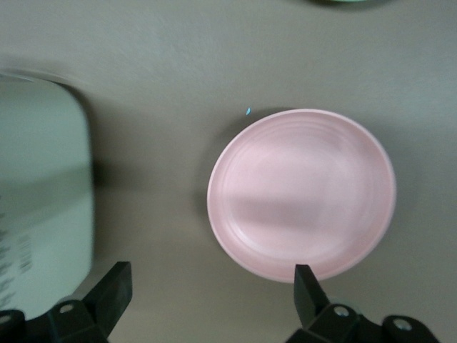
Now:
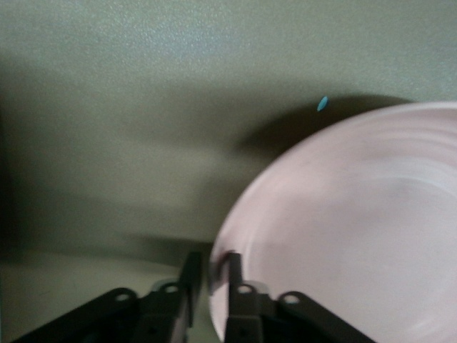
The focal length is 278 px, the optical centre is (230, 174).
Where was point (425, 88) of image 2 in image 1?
[293, 100]
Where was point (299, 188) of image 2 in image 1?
[240, 151]
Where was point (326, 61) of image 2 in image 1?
[245, 91]
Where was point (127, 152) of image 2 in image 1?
[158, 139]
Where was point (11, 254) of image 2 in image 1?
[100, 195]
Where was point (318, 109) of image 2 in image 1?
[245, 113]
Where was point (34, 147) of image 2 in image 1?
[114, 139]
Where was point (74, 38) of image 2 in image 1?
[134, 89]
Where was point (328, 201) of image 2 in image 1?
[255, 157]
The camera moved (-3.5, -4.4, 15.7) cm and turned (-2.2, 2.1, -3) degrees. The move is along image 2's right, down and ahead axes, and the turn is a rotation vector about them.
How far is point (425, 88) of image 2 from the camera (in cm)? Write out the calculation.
Same point in image 1: (293, 100)
Lens distortion: small
Without the rotation = (293, 100) rotated by (2.2, -2.1, 3) degrees = (287, 92)
Parallax in x = 287 - 425 = -138 px
Pixels from centre = 287 - 230 = 57 px
Depth = (focal length * move right - pixels from centre * move ahead) / parallax = (278 * (-3.5) - 57 * 15.7) / (-138) = (-973 - 894.9) / (-138) = -1867.9 / (-138) = 13.5 cm
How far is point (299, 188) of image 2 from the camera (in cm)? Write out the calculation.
Same point in image 1: (240, 151)
Lens distortion: small
Without the rotation = (240, 151) rotated by (2.2, -2.1, 3) degrees = (231, 141)
Parallax in x = 231 - 299 = -68 px
Pixels from centre = 231 - 230 = 1 px
Depth = (focal length * move right - pixels from centre * move ahead) / parallax = (278 * (-3.5) - 1 * 15.7) / (-68) = (-973 - 15.7) / (-68) = -988.7 / (-68) = 14.5 cm
